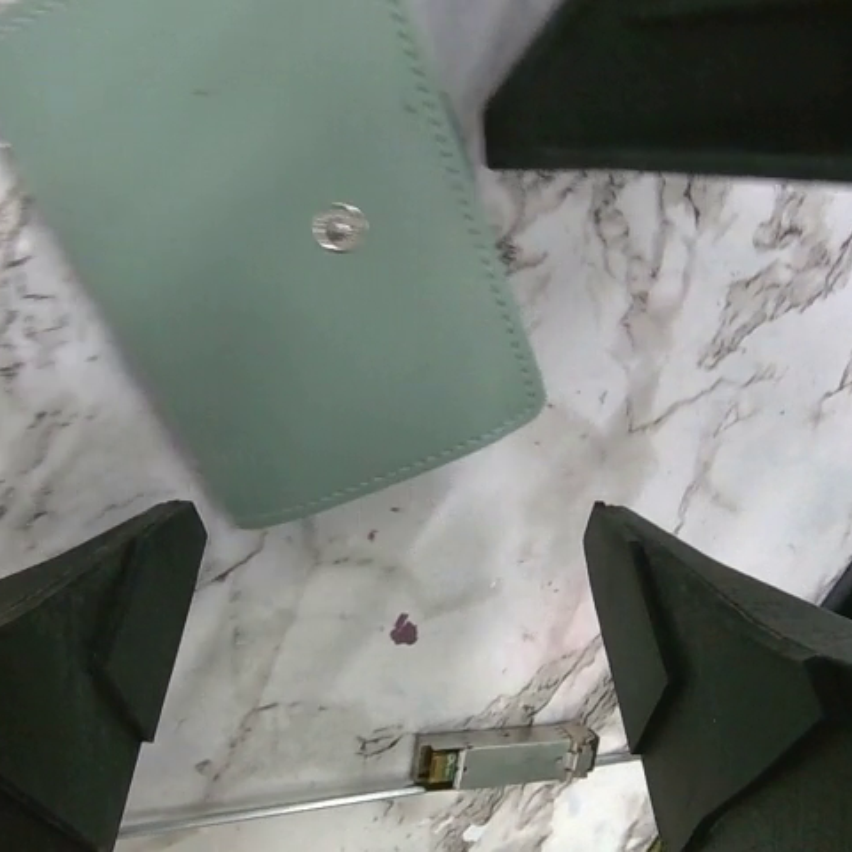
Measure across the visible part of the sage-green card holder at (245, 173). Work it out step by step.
True span ≈ 7.8 cm
Edges: (85, 289), (458, 145)
Span in pixels = √((458 − 85)² + (289 − 145)²) = 400 px
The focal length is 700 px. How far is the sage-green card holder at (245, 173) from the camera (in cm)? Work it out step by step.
Depth = focal length × true span ÷ span in pixels = 700 × 7.8 ÷ 400 = 13.7 cm
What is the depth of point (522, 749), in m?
0.21
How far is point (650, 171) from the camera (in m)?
0.12
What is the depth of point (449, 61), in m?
0.17
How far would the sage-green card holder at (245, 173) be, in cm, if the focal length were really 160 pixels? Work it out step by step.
Depth = focal length × true span ÷ span in pixels = 160 × 7.8 ÷ 400 = 3.1 cm
